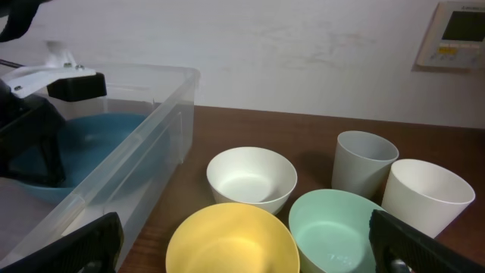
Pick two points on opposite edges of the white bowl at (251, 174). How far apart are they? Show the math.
True span ≈ 11.7 cm
Edge pixels: (207, 169), (294, 186)
Span in the image = √((294 - 207)² + (186 - 169)²) = 89 px
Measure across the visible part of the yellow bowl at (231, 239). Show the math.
True span ≈ 11.6 cm
Edge pixels: (171, 238), (292, 238)
Span in the image = 292 - 171 = 121 px
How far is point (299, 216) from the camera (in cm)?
29.2
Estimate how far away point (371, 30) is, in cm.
51.0
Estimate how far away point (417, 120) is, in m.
0.59
